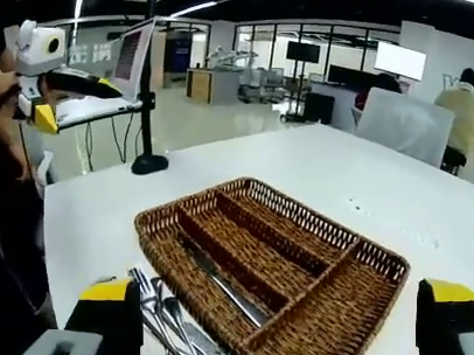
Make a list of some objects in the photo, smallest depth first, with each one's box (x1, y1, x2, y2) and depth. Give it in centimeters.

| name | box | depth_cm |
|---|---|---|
| silver knife | [179, 232, 269, 327] | 27.1 |
| white office chair | [355, 88, 454, 168] | 97.7 |
| black monitor | [286, 42, 320, 63] | 404.5 |
| black monitor | [327, 65, 377, 91] | 476.1 |

